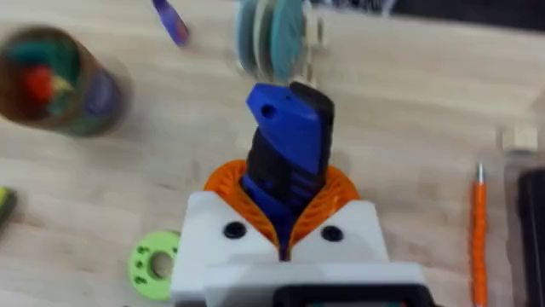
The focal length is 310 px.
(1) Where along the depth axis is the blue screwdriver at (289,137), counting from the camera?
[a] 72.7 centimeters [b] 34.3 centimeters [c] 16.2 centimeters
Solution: [c]
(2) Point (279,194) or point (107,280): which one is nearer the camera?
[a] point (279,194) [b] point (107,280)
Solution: [a]
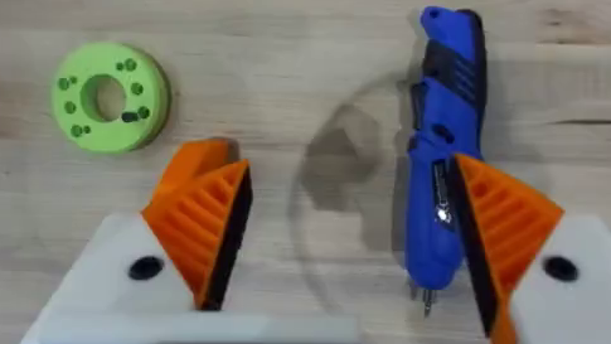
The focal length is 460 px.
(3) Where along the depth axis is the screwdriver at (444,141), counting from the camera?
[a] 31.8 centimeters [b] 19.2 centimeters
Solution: [a]
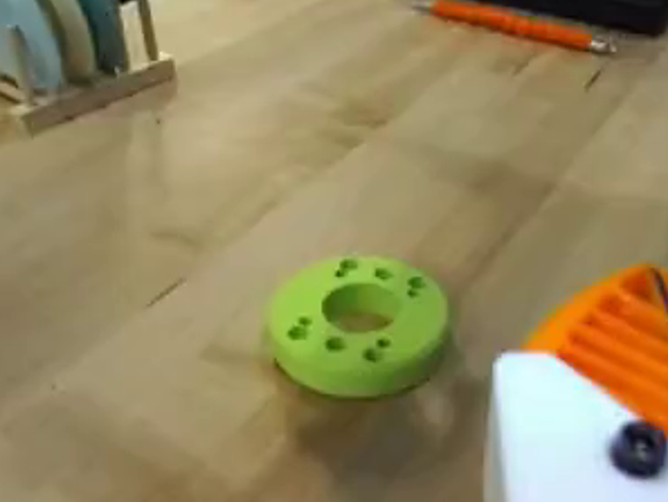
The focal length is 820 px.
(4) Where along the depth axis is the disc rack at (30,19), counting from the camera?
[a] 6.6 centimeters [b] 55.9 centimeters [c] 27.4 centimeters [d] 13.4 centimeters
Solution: [b]
